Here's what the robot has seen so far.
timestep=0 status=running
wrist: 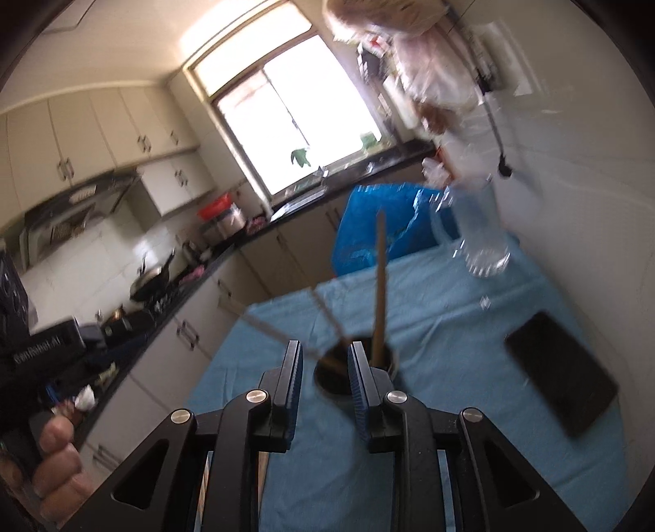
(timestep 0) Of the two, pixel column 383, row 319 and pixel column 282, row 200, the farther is pixel column 282, row 200.
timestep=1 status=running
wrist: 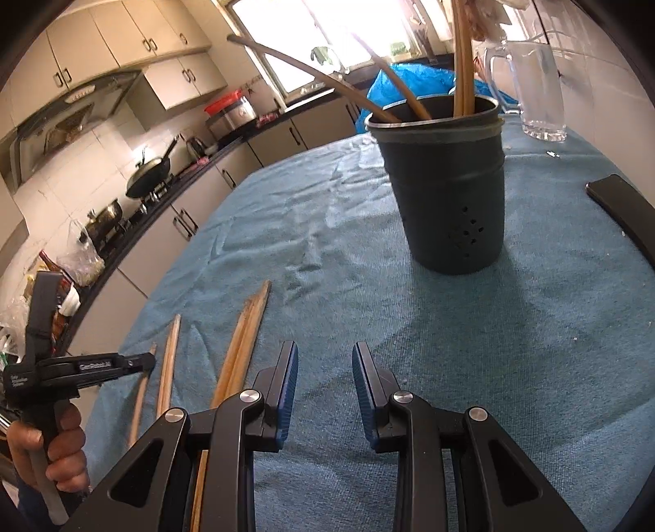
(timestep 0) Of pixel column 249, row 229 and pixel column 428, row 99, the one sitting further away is pixel column 249, row 229.
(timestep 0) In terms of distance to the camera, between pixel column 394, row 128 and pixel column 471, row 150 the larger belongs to pixel column 394, row 128.
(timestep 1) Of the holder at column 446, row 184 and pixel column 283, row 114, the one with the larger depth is pixel column 283, row 114.
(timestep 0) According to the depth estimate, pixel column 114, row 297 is 1.2 m from the camera.
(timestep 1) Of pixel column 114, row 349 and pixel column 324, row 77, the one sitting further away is pixel column 114, row 349.
